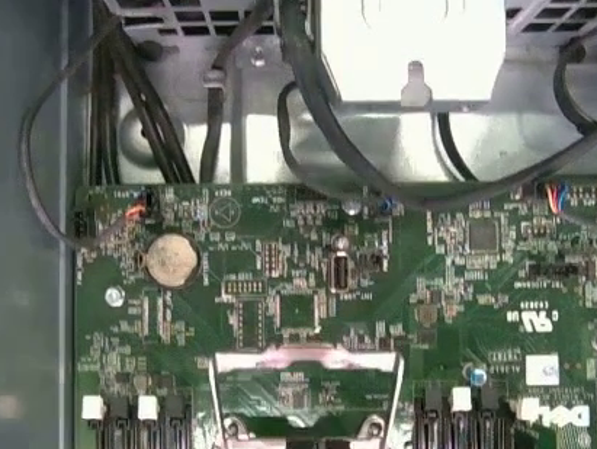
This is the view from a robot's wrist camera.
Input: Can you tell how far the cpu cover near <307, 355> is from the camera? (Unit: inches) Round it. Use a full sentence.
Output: The cpu cover near <307, 355> lies at roughly 9 inches from the camera.
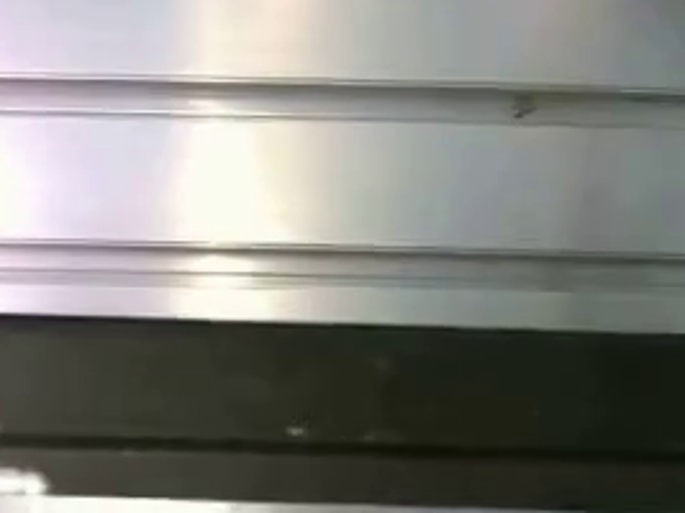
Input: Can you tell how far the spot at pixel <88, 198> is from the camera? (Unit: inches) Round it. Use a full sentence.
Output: The spot at pixel <88, 198> lies at roughly 10 inches from the camera.
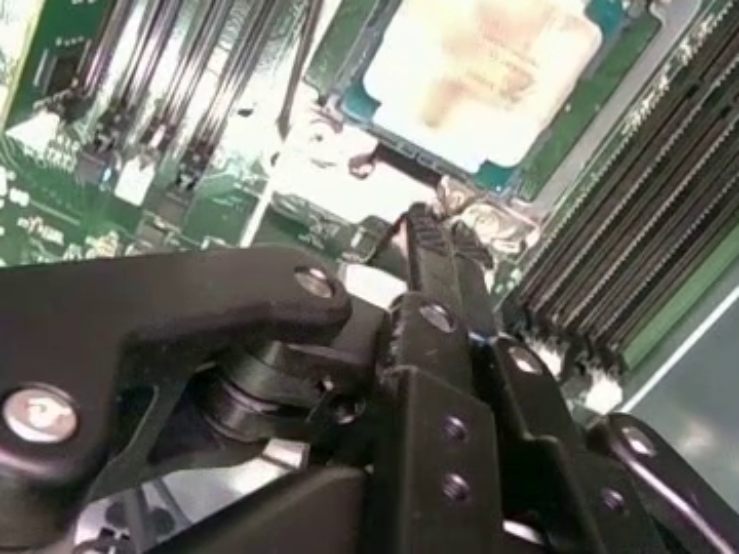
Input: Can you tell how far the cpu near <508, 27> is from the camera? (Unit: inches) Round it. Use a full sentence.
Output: The cpu near <508, 27> lies at roughly 7 inches from the camera.
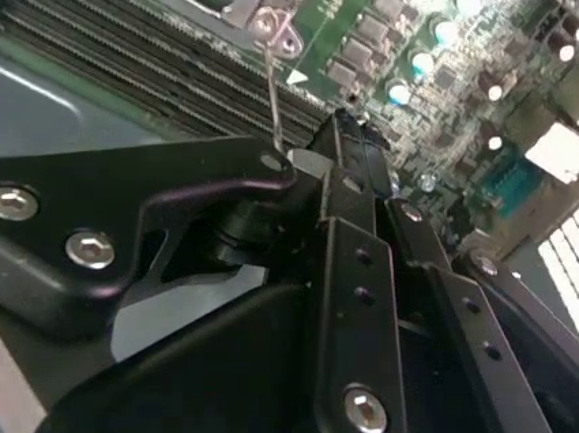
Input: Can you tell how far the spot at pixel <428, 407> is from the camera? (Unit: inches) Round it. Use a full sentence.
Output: The spot at pixel <428, 407> lies at roughly 3 inches from the camera.
